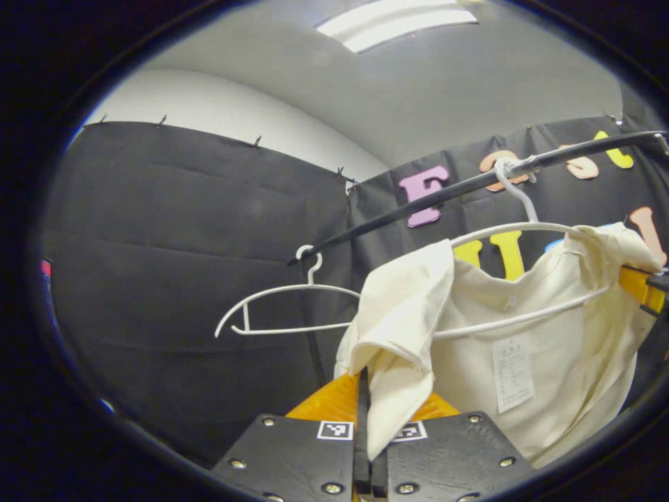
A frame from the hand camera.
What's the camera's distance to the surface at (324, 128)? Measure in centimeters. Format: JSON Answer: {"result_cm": 204.8}
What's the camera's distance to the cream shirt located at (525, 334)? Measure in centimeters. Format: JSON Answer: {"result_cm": 13.6}
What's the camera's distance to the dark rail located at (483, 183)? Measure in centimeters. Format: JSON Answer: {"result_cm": 21.6}
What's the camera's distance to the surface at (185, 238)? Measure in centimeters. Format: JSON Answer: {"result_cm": 74.0}
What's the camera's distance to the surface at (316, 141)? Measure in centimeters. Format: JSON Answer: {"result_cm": 188.6}
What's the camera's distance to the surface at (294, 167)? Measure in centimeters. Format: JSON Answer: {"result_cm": 125.5}
